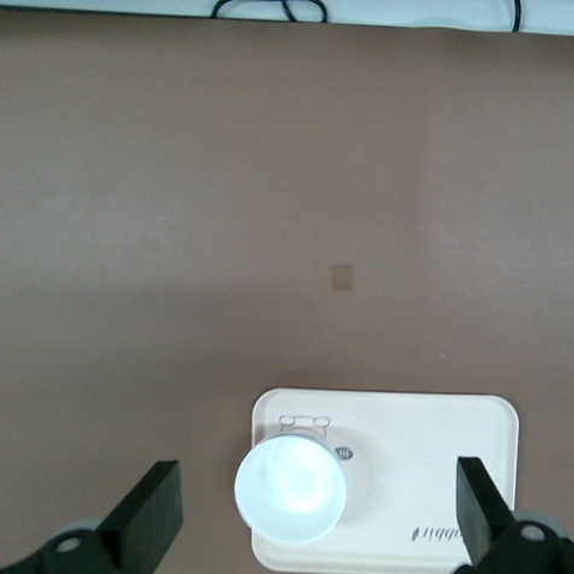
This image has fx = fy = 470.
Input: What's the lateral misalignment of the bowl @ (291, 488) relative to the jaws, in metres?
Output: Left 0.059 metres.
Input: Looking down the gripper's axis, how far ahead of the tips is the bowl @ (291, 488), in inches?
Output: ~13.9 inches.
